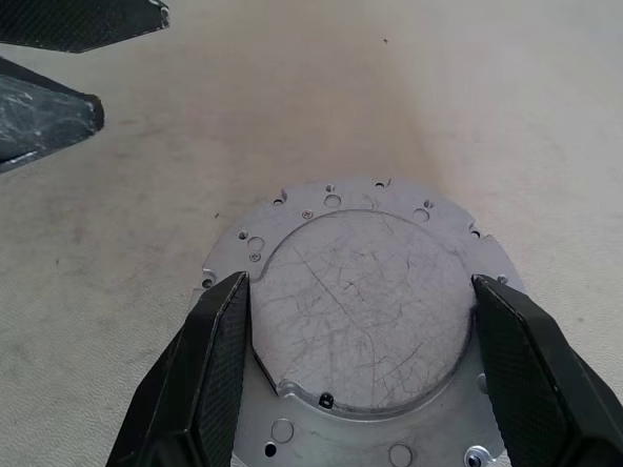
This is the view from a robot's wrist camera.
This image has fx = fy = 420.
**Question:** Find which of the spot at pixel <192, 215> and the spot at pixel <486, 279> lies farther from the camera. Tell me briefly.
**Answer:** The spot at pixel <192, 215> is more distant.

**Question:** Find which of the spot at pixel <41, 306> and the spot at pixel <338, 263> lies farther from the camera. Tell me briefly.
**Answer:** The spot at pixel <41, 306> is more distant.

**Question:** How much distance separates the camera from the spot at pixel <578, 325>? Tell me briefly.
**Answer:** 14.7 cm from the camera.

**Question:** Is the spot at pixel <569, 231> less than 10 cm from the camera? Return a boolean.
**Answer:** False

**Question:** Looking at this photo, what's the depth of the spot at pixel <155, 300>? Tell me briefly.
**Answer:** The camera is 14.8 cm from the spot at pixel <155, 300>.

